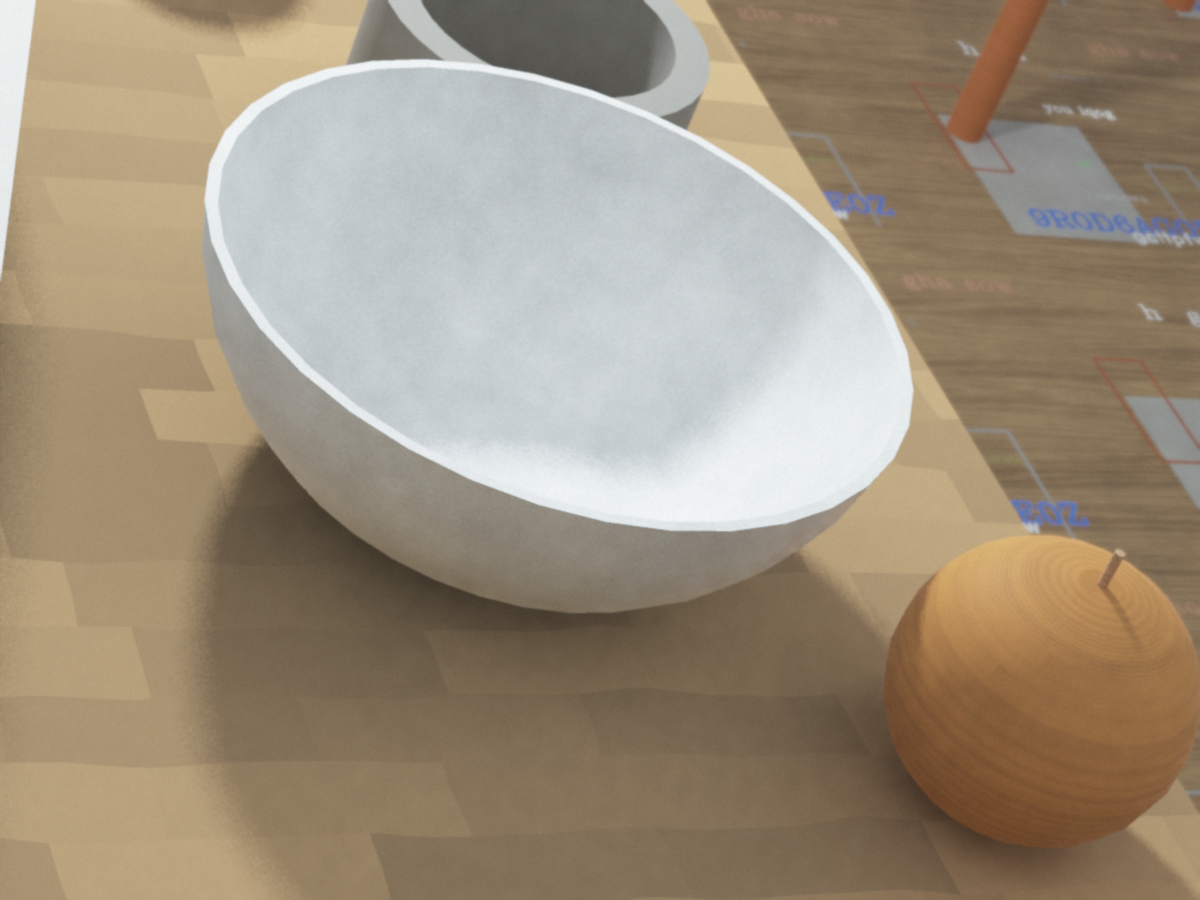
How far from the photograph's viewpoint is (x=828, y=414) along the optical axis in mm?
825

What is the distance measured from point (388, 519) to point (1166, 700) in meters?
0.18

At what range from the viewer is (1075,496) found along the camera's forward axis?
2.11 m

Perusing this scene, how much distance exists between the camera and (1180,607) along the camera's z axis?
205.6 centimetres

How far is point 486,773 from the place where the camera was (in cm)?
74.4

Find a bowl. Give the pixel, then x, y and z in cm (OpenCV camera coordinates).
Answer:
[542,335], at (-1.5, -3.0, 86.2)

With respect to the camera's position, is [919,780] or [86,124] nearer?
[919,780]

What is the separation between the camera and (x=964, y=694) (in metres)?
0.75

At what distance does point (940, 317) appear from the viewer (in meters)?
2.22

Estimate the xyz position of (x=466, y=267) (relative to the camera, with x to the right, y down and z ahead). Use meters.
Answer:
(-0.035, -0.047, 0.860)

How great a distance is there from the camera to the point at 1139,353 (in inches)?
89.52

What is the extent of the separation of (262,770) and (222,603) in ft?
0.17

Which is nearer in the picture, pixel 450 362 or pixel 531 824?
pixel 531 824

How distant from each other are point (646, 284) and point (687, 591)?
0.435 ft

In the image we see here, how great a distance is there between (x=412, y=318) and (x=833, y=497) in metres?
0.15

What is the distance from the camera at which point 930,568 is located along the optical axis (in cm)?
86.1

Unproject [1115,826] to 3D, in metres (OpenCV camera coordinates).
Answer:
(0.119, 0.087, 0.764)

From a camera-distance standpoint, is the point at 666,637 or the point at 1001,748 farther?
the point at 666,637
